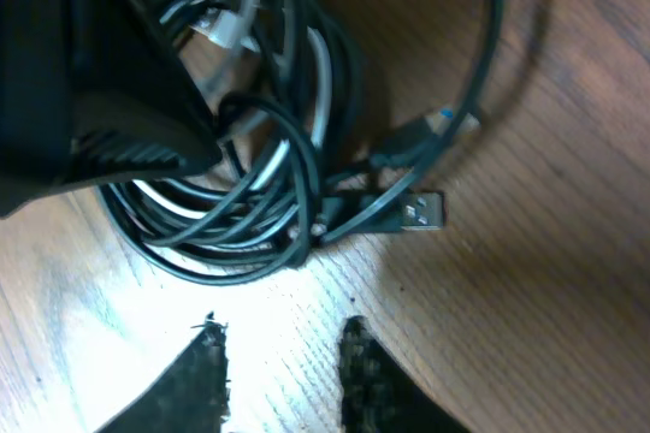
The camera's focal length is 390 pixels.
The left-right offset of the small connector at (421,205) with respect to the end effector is 5 centimetres right.
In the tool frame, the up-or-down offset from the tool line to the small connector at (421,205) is 2 centimetres up.
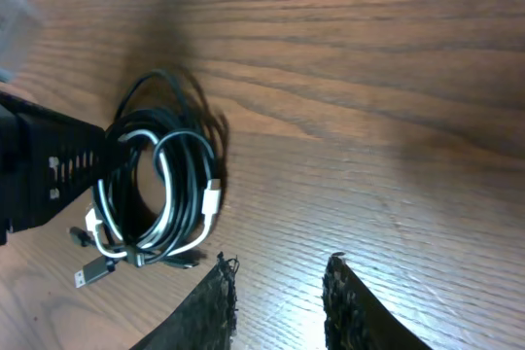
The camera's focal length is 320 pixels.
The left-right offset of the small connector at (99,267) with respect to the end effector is 15 centimetres left.
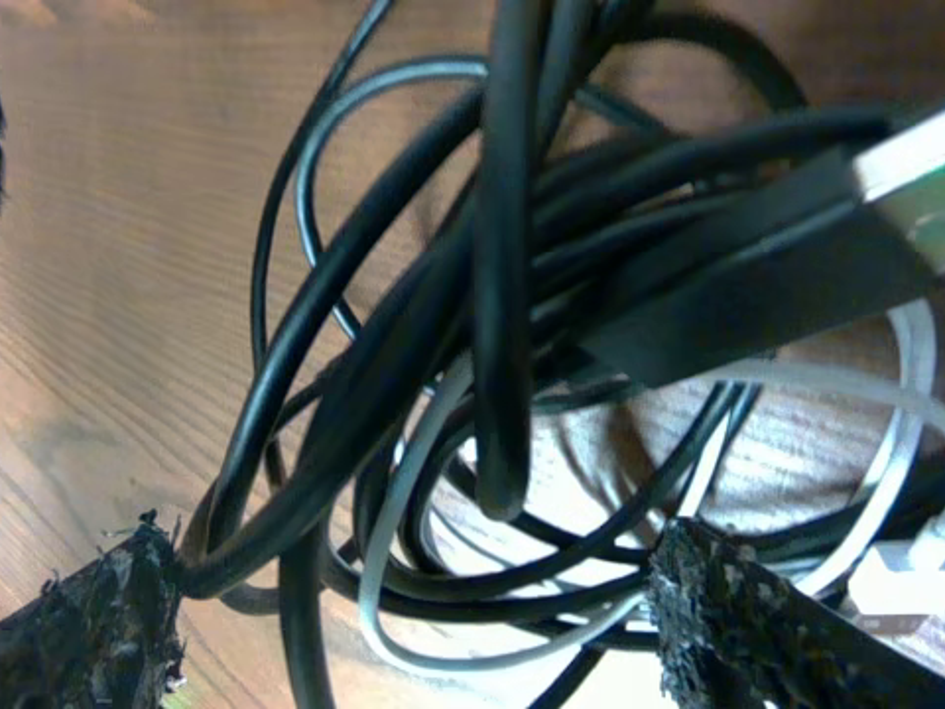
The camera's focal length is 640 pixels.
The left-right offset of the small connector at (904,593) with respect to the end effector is 9 centimetres right.
